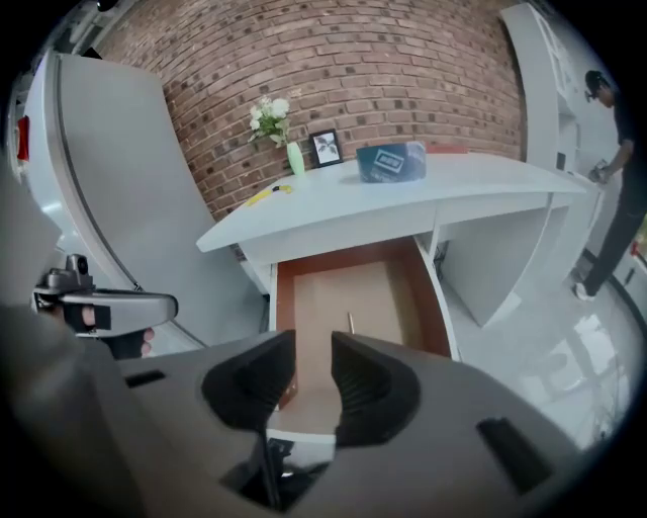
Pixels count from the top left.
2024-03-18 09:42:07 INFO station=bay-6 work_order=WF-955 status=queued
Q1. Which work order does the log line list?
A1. The log line lists work order WF-955.

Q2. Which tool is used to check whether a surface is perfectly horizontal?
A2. A spirit level

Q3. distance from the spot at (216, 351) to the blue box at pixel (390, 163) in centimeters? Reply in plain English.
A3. Looks like 22 centimetres.

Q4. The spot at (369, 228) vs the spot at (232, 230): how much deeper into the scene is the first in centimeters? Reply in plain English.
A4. The spot at (369, 228) sits 5 centimetres further back.

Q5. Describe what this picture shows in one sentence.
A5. A gripper with black jaws is held in front of an open drawer in a white desk against a brick wall, with a person standing off to the right.

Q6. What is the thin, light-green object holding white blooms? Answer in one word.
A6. Vase

